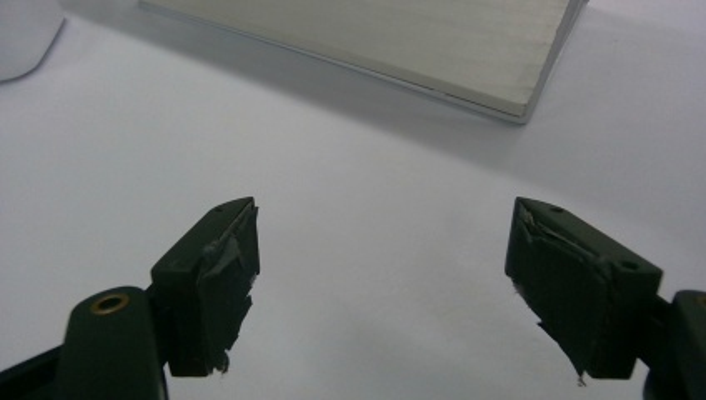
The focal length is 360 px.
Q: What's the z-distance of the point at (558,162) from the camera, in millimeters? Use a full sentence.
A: Seen from the camera, the point at (558,162) lies at a depth of 211 millimeters.
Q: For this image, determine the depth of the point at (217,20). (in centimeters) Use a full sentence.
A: Measured from the camera, the point at (217,20) is 31.6 centimeters away.
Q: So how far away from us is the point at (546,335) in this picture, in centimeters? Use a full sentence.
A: The range from the camera to the point at (546,335) is 16.0 centimeters.
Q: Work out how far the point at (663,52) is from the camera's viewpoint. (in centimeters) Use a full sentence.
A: From the lens, the point at (663,52) is about 25.5 centimeters away.
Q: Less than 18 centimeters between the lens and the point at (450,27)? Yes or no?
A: no
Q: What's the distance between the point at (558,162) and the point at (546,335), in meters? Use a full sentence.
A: Measured point to point, the point at (558,162) and the point at (546,335) are 0.103 meters apart.
